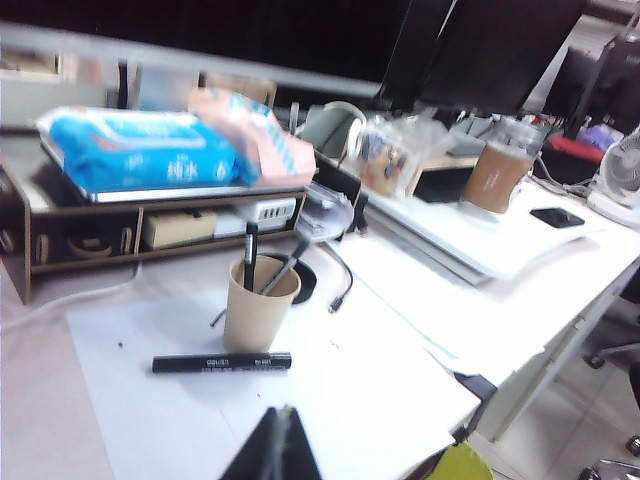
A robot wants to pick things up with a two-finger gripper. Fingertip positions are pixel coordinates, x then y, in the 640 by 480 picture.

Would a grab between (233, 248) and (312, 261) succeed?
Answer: Yes

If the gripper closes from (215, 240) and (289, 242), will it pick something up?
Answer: No

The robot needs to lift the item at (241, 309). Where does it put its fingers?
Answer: [[220, 288], [303, 293]]

